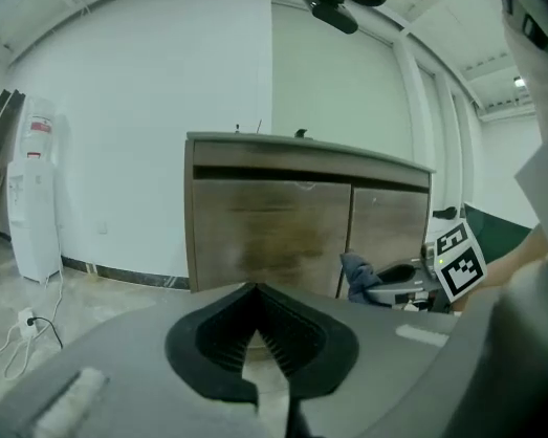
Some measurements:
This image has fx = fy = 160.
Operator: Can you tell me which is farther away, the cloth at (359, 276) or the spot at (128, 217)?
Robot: The spot at (128, 217).
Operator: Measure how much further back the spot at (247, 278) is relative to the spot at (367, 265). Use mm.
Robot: 86 mm.
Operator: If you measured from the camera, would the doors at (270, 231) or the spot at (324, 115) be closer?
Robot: The doors at (270, 231).
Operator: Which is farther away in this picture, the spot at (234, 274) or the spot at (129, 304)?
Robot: The spot at (129, 304).
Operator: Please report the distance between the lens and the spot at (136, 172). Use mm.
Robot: 649 mm.
